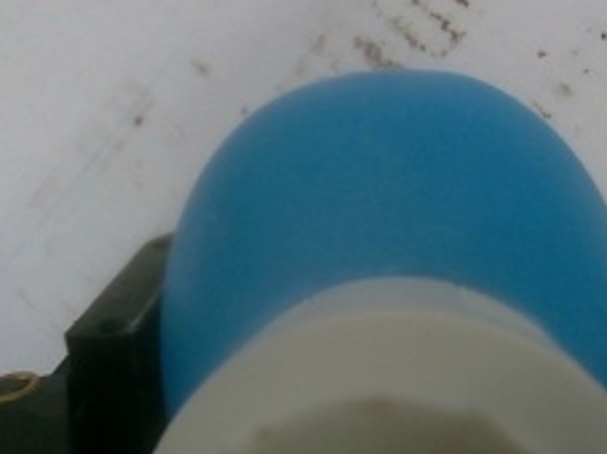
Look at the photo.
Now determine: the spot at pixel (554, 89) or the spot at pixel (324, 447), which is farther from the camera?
The spot at pixel (554, 89).
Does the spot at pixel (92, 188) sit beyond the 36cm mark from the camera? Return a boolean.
False
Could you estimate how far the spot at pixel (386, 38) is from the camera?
21.1cm.
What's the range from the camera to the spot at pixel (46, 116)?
23.3cm.
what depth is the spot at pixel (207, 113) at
22.3cm.
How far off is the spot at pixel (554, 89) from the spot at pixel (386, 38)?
6.3cm.
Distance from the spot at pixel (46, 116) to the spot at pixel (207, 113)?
6.5cm.
